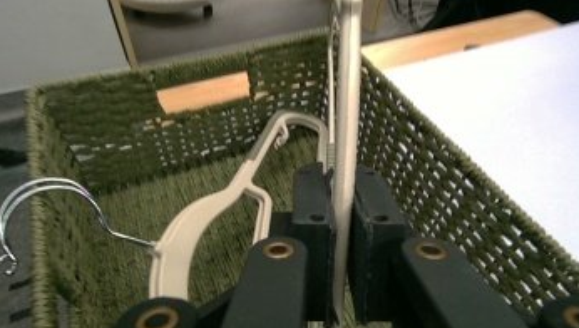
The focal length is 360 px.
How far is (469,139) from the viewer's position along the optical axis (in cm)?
43.3

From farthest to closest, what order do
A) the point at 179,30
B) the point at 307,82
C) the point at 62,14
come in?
the point at 179,30, the point at 62,14, the point at 307,82

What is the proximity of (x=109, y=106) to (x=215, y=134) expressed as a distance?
0.100 meters

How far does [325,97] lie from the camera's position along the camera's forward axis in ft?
1.289

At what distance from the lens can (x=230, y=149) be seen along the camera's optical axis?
383 millimetres

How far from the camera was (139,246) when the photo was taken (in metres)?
0.310

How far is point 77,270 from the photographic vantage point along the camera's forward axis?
23.0 centimetres

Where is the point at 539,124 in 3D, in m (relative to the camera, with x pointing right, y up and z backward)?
(0.323, 0.051, -0.461)

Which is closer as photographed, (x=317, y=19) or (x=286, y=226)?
(x=286, y=226)

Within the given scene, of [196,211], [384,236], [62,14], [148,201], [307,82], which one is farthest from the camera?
[62,14]

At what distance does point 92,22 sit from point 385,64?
108.6cm

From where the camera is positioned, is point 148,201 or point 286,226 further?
point 148,201

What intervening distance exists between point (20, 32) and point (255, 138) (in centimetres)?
114.2

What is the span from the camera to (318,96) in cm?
39.5

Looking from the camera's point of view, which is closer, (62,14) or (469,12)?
(62,14)

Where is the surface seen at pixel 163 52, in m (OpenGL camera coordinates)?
(-0.553, 0.488, -1.610)

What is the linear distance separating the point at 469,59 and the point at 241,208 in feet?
1.454

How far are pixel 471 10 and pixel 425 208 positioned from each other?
5.091 ft

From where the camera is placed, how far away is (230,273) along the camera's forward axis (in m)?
0.298

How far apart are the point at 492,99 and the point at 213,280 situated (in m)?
0.435

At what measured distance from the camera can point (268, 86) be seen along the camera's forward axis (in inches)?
13.83

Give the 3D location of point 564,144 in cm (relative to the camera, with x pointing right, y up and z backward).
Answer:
(33.8, 2.4, -43.7)

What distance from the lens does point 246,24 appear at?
71.73 inches
